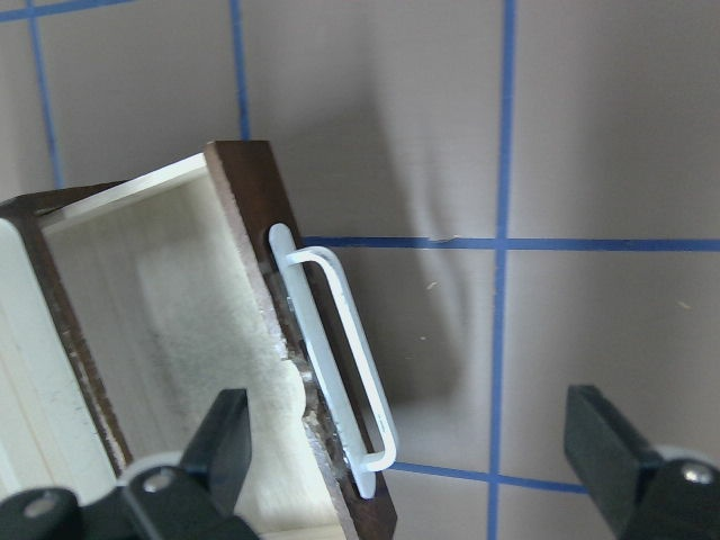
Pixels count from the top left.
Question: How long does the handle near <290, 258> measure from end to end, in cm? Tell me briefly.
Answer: I'd say 16.3 cm.

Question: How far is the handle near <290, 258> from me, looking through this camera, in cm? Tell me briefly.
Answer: The handle near <290, 258> sits about 34.1 cm away.

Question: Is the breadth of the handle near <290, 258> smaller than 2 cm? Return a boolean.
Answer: false

